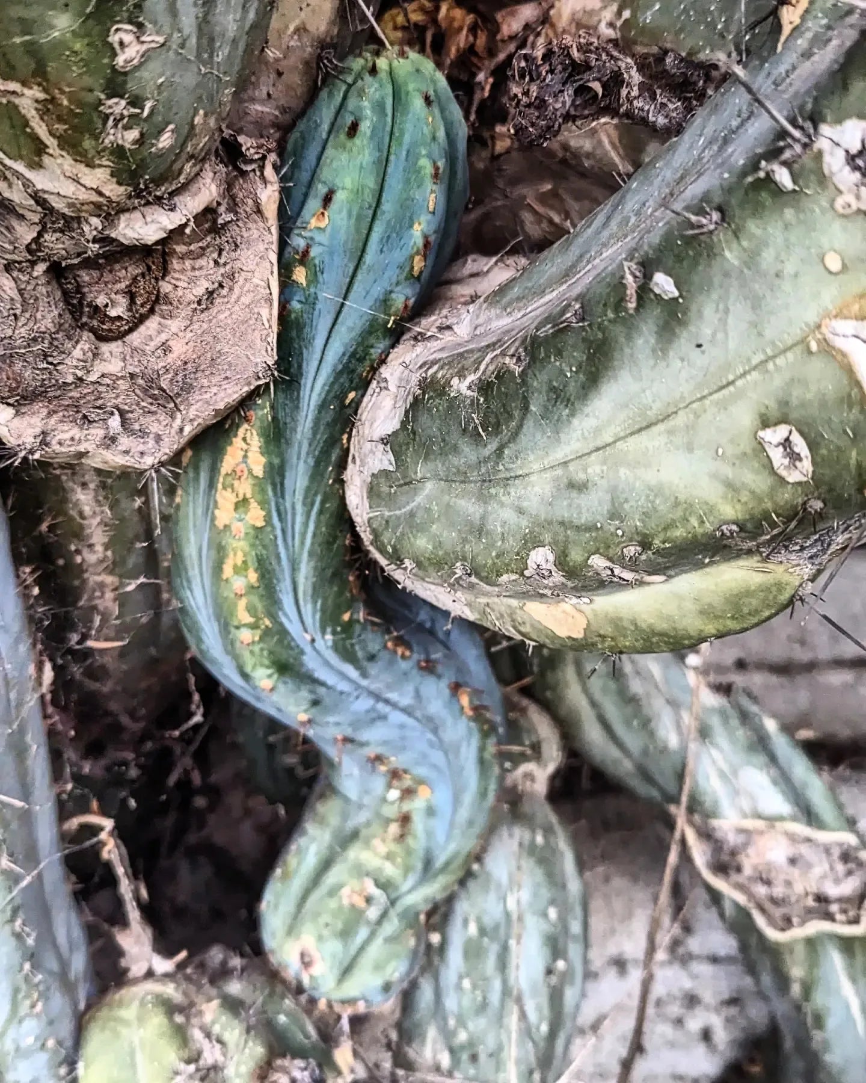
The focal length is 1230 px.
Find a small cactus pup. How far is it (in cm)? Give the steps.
Position in the image: (296, 547)
Edges: (341, 73), (347, 996)
Apparent size = √((347 - 341)² + (996 - 73)²) = 923 px
Real size ≈ 28.9 cm
Distance from the camera = focal length · real size / apparent size = 1230 · 28.9 / 923 = 38.5 cm
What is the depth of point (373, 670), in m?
0.403
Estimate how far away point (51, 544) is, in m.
0.408
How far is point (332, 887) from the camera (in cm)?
41.2
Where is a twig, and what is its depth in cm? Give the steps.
Position in the image: (125, 890)
Edges: (89, 812), (154, 973)
Apparent size = √((154 - 89)² + (973 - 812)²) = 174 px
Real size ≈ 6.0 cm
Distance from the camera = focal length · real size / apparent size = 1230 · 6.0 / 174 = 42.4 cm
